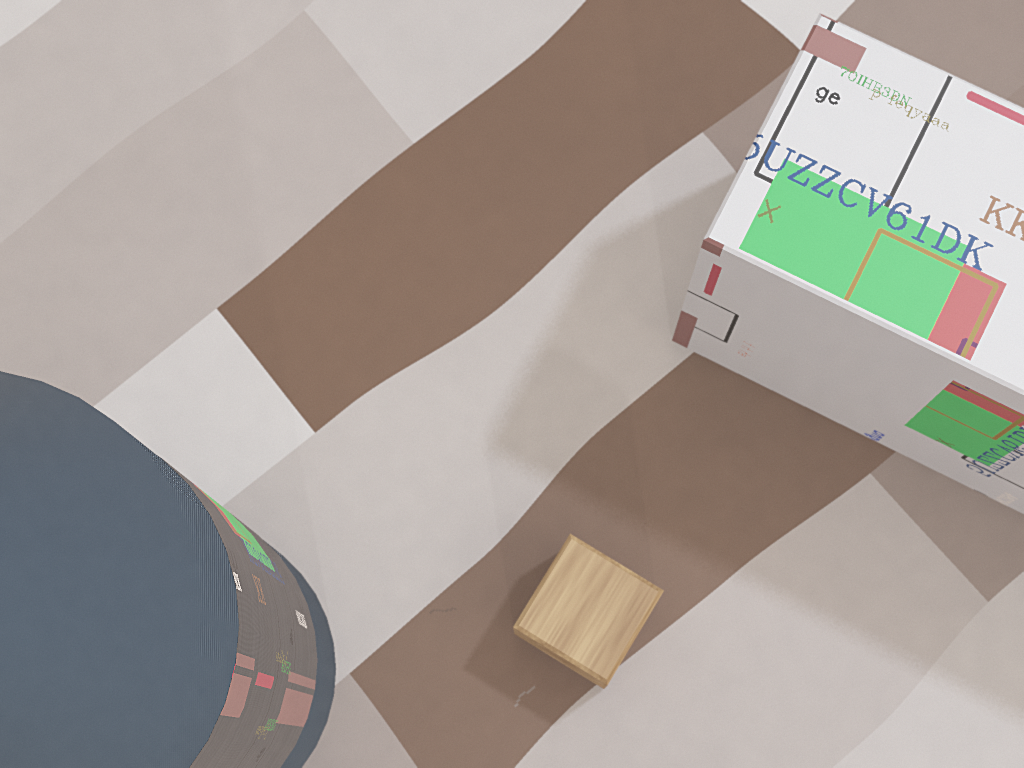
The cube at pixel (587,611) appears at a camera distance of 43.0 cm.
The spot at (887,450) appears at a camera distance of 46.3 cm.
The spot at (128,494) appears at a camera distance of 26.5 cm.
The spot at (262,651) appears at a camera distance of 33.4 cm.
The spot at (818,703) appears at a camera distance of 45.1 cm.
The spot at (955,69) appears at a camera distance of 48.4 cm.
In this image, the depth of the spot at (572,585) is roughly 43.1 cm.
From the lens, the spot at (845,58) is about 38.5 cm away.
